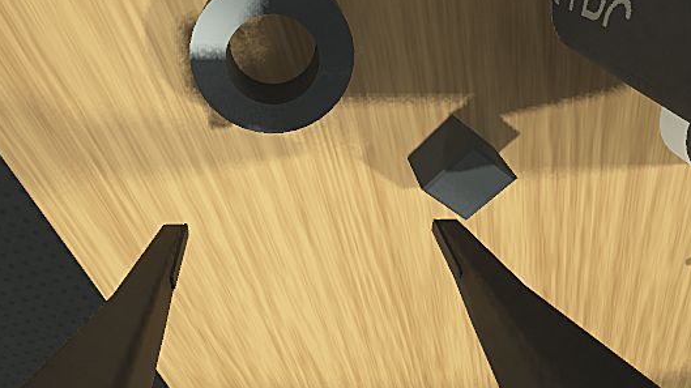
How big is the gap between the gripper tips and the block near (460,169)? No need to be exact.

6 cm.

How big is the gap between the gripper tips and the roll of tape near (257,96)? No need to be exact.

5 cm.

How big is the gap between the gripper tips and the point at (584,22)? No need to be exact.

11 cm.

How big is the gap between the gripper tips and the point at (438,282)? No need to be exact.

12 cm.

